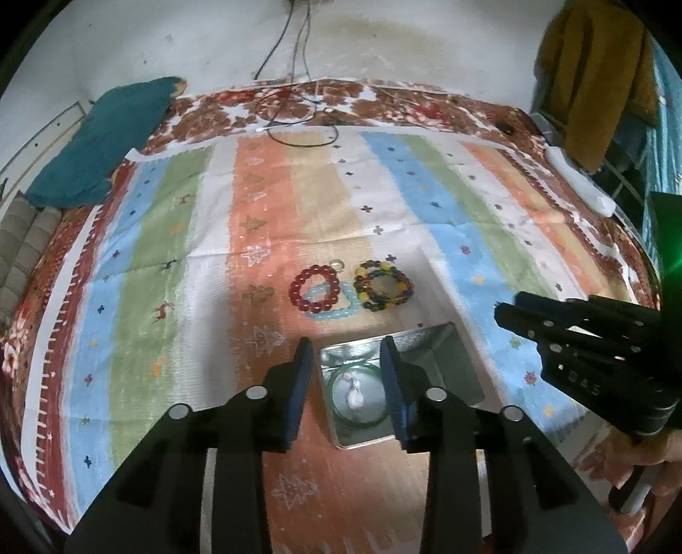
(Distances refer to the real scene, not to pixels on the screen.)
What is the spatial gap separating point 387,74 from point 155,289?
1.063 m

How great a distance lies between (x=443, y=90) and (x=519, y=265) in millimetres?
928

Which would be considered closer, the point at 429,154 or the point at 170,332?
the point at 170,332

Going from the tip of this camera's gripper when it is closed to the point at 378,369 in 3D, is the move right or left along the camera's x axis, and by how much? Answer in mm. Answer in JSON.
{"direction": "right", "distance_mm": 37}

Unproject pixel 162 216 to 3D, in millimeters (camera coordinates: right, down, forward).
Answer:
(-337, -119, 386)

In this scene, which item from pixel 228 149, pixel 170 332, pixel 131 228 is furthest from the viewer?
pixel 228 149

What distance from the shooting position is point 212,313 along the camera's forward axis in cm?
29.3

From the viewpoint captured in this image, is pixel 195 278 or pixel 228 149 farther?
pixel 228 149

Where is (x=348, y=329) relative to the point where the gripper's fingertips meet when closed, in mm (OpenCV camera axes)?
(4, 23, 178)

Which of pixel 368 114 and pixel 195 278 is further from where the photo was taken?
pixel 368 114

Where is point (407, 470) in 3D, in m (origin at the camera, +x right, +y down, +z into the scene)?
(0.062, 0.191, 0.209)

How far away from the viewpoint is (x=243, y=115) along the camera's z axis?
632 mm

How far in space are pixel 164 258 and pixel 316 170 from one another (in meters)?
0.332

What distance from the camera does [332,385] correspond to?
264 millimetres

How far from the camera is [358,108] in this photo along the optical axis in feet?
2.382

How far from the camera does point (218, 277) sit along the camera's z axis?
12.73 inches

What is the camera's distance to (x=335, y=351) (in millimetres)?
233

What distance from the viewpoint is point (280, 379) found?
9.1 centimetres

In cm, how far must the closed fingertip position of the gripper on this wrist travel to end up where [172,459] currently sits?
9.7

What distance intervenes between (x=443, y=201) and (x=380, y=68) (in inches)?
28.92

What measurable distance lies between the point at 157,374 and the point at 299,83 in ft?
3.200

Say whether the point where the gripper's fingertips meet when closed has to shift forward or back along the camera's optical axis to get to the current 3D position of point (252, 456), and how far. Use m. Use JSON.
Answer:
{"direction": "back", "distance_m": 0.076}

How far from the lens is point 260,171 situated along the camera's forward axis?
1.564 ft

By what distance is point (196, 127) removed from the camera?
59.5 centimetres

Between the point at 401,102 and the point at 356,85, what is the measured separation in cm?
17.7

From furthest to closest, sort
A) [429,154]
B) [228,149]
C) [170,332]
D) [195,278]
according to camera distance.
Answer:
[429,154] → [228,149] → [195,278] → [170,332]

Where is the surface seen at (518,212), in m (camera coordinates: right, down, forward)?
(0.413, -0.164, 0.515)
